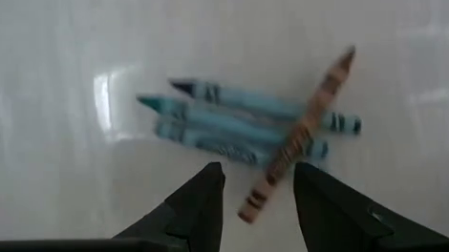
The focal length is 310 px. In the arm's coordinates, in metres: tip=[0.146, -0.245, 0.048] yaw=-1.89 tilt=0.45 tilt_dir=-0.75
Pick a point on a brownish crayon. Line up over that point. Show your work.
Brownish crayon: at (298, 136)
Spot straight below the gripper: (249, 174)
Gap right in the picture ≈ 0.017 m
Gap up in the picture ≈ 0.015 m
Picture right, in the arm's axes = (cos(yaw), sin(yaw)) = (cos(-1.89), sin(-1.89)) = (-0.314, -0.949)
Picture up, in the arm's axes = (-sin(yaw), cos(yaw)) = (0.949, -0.314)
Move = gap right · picture right + gap up · picture up = 0.017 · (-0.314, -0.949) + 0.015 · (0.949, -0.314) = (0.009, -0.021) m
Target = tip + move = (0.146, -0.245) + (0.009, -0.021) = (0.155, -0.266) m
Length of the move = √(0.009² + (-0.021)²) = 0.023 m
Lined up already (within 0.02 m)? 0.023 ≥ 0.02, so no
